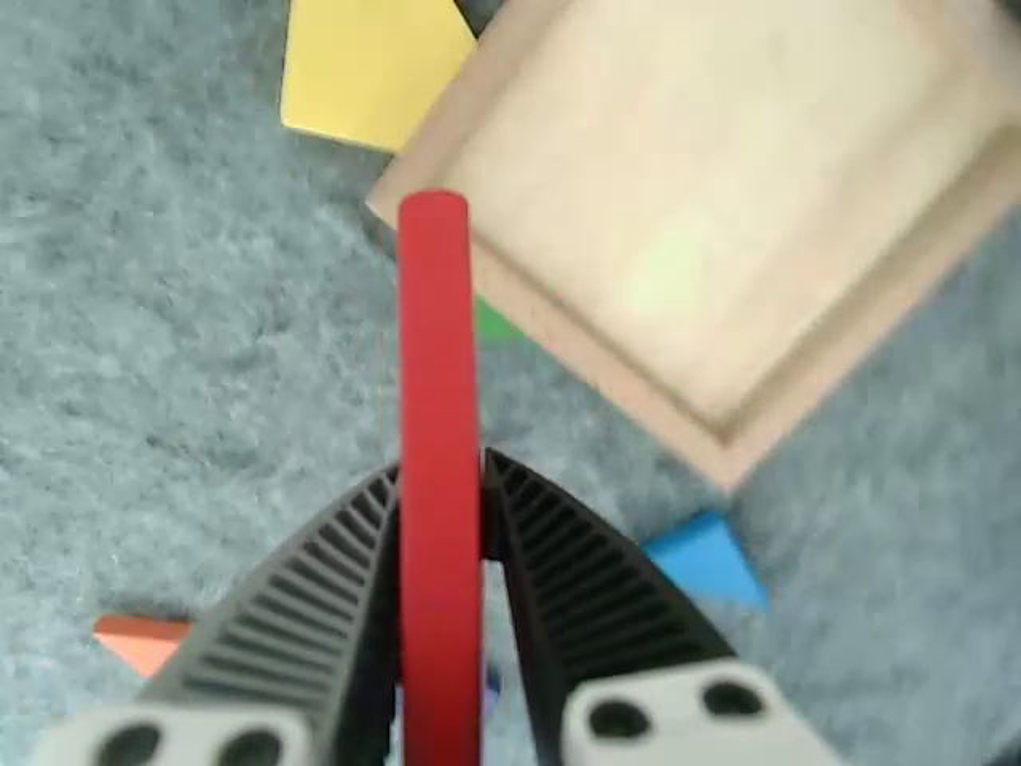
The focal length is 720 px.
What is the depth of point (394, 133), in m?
0.18
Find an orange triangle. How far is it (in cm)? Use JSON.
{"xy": [144, 642], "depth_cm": 22.5}
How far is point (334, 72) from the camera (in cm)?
17.6
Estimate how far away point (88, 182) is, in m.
0.19
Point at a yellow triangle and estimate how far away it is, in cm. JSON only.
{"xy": [370, 63], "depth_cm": 17.5}
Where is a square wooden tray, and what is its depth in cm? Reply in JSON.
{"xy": [718, 192], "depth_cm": 18.0}
